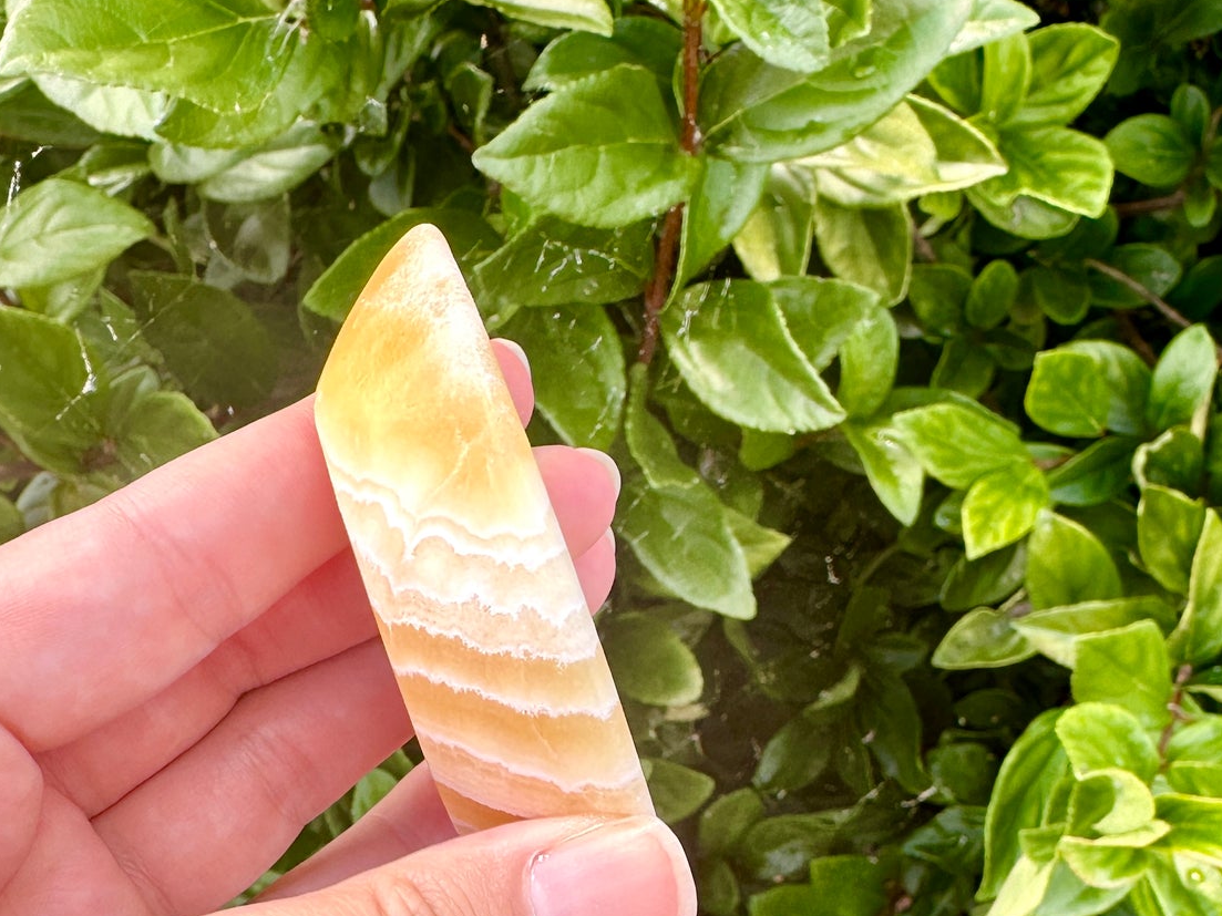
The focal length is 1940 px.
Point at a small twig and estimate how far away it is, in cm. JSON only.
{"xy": [1184, 322], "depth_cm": 52.6}
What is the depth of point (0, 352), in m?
0.364
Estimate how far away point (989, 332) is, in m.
0.514
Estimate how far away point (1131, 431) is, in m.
0.464
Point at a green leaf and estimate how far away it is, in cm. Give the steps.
Location: (151, 32)
Opposite edges: (14, 12), (294, 51)
Apparent size = √((294 − 14)² + (51 − 12)²) = 283 px
Physical size ≈ 4.6 cm
Distance = focal length × physical size / apparent size = 1940 × 4.6 / 283 = 31.5 cm
